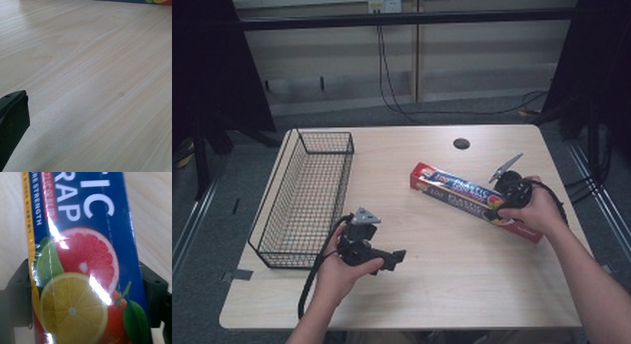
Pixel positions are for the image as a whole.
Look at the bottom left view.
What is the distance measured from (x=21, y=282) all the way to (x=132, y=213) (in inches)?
3.98

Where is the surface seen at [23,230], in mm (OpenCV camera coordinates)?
(-50, -22, 119)

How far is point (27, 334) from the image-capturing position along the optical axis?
0.108 metres

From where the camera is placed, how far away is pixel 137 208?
13.2 centimetres

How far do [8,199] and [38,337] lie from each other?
0.352 feet

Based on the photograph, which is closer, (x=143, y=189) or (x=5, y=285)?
(x=5, y=285)

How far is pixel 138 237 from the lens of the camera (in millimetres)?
129

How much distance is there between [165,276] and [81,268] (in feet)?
0.281

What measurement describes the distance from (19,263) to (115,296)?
3.10 inches

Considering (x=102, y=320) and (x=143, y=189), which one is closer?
(x=102, y=320)

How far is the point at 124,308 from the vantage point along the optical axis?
7.1 centimetres

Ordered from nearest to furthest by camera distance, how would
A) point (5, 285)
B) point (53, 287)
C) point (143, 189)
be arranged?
point (53, 287), point (5, 285), point (143, 189)

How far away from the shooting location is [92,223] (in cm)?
7.5

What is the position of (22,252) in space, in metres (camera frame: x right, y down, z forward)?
(-0.050, -0.004, 0.117)

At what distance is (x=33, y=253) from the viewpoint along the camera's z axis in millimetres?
71

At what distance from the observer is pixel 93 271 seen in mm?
71

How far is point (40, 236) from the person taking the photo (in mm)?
71
